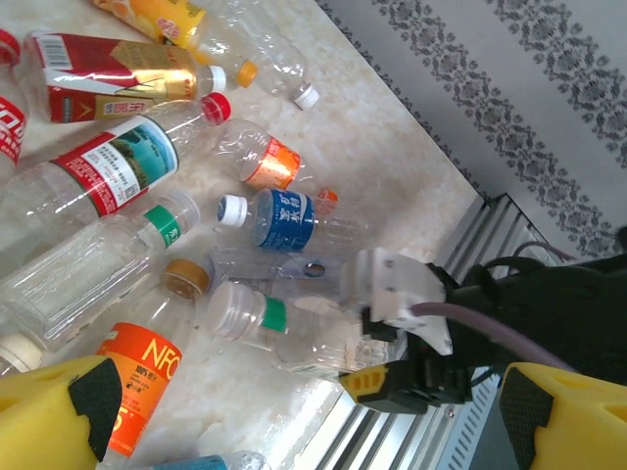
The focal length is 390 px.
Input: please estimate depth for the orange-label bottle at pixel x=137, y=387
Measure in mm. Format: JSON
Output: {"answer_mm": 260}
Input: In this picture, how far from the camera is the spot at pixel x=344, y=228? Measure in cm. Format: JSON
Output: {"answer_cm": 47.6}
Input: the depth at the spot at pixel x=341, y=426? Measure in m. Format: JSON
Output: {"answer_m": 0.386}
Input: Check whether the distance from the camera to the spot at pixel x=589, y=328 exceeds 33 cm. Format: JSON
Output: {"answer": false}
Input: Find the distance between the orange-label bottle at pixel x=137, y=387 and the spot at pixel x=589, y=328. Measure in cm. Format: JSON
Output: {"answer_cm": 26.2}
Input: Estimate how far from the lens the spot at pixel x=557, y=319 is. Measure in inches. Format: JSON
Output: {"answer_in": 6.6}
